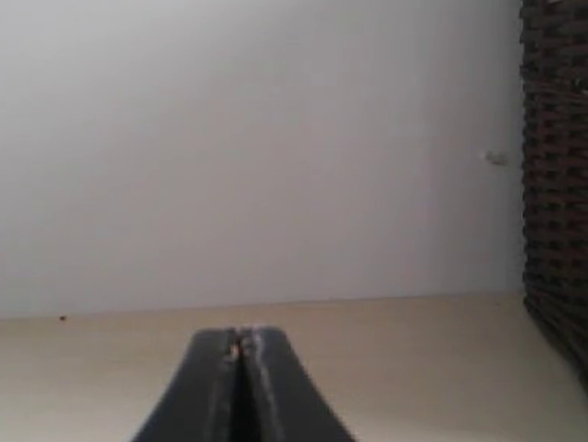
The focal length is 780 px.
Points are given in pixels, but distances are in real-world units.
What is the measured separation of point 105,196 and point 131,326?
11.3 cm

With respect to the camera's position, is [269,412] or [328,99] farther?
[328,99]

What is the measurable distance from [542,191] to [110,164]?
33.8 cm

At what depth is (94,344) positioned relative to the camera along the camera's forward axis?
633 mm

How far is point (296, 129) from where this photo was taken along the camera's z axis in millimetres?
638

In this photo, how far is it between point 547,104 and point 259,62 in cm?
21.6

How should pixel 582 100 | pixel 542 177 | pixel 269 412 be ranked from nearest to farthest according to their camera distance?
pixel 269 412, pixel 582 100, pixel 542 177

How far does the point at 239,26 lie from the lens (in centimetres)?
60.8

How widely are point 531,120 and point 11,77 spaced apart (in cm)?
40.5

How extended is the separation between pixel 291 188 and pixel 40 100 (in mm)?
219

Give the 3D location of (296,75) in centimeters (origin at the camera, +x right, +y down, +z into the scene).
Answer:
(0.2, -11.7, 62.3)

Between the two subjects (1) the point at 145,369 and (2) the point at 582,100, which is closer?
(2) the point at 582,100

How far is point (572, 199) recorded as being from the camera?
0.532 meters

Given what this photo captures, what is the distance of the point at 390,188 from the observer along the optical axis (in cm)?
65.8

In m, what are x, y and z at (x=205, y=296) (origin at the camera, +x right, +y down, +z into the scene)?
(-0.078, 0.066, 0.686)

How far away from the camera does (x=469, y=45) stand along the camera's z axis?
620 mm

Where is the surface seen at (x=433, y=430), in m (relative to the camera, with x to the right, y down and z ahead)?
(0.086, 0.130, 0.509)

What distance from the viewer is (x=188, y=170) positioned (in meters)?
0.647

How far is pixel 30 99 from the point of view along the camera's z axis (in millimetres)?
621

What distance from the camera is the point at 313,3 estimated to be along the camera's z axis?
60.4 cm

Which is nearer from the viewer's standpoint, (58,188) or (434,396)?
(434,396)

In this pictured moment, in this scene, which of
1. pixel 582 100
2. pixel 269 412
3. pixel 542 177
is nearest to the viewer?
pixel 269 412

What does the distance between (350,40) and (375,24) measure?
2.3 centimetres
